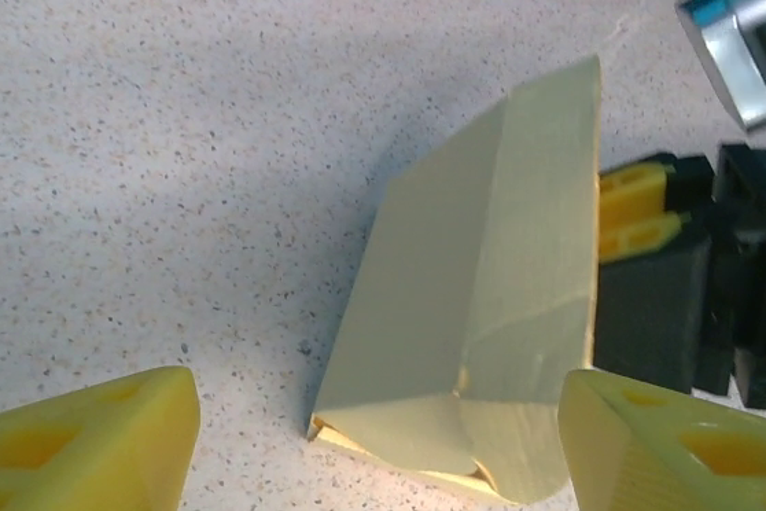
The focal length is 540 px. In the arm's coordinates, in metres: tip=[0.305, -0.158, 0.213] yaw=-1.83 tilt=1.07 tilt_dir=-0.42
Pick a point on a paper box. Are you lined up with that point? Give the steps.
Paper box: pixel (467, 327)
Where the gripper would land if lowered straight down: (260, 489)
Error right in the image ≈ 0.051 m
Error up in the image ≈ 0.039 m
Image right, in the arm's axes = (cos(yaw), sin(yaw)) = (cos(-1.83), sin(-1.83)) = (-0.256, -0.967)
Image up, in the arm's axes = (-sin(yaw), cos(yaw)) = (0.967, -0.256)
Move = error right × image right + error up × image up = 0.051 × (-0.256, -0.967) + 0.039 × (0.967, -0.256) = (0.025, -0.059) m
Goal = tip + move = (0.305, -0.158) + (0.025, -0.059) = (0.330, -0.217) m
Length of the move = √(0.025² + (-0.059)²) = 0.064 m
Lined up (within 0.02 m)? 0.064 ≥ 0.02, so no
